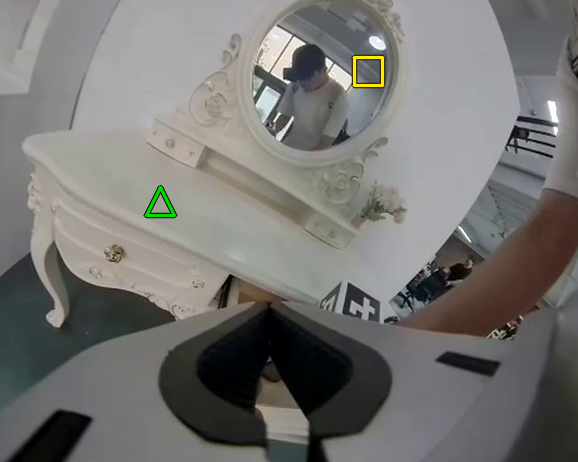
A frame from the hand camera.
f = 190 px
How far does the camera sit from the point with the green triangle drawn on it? 12.0 inches.
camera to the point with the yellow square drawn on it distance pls It's about 20.0 inches away.
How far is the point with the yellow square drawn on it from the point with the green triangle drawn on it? Just about 29.6 inches.
